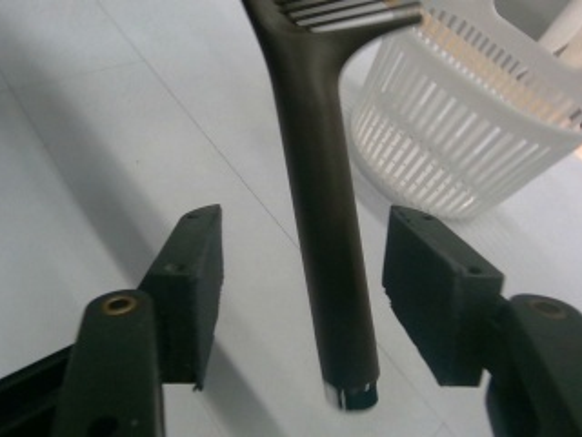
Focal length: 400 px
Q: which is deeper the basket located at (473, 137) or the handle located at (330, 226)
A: It's the basket.
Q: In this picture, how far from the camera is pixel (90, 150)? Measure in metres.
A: 0.23 metres from the camera.
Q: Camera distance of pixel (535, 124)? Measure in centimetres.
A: Its depth is about 20 centimetres.
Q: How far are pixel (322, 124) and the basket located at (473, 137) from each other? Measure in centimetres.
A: Around 17 centimetres, point to point.
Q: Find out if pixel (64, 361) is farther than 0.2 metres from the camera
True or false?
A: false
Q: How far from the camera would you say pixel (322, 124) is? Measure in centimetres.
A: Maybe 9 centimetres.
